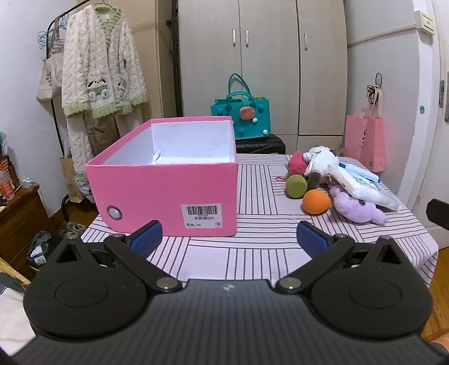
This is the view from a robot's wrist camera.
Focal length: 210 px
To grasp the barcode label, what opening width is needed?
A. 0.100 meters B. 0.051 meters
B
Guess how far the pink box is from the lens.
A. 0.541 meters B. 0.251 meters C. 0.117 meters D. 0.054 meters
B
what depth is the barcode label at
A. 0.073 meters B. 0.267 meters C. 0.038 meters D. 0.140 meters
B
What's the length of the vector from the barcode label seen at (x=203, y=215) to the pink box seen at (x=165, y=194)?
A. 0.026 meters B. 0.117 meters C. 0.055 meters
C
